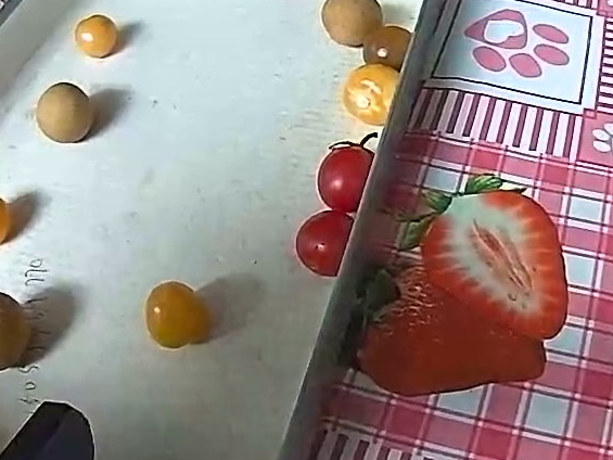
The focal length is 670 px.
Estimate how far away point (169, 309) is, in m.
0.20
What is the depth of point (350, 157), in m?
0.23
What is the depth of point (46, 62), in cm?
30.5
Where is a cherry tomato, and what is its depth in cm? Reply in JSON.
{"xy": [177, 318], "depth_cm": 19.9}
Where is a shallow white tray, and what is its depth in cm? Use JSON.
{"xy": [219, 112], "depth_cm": 26.9}
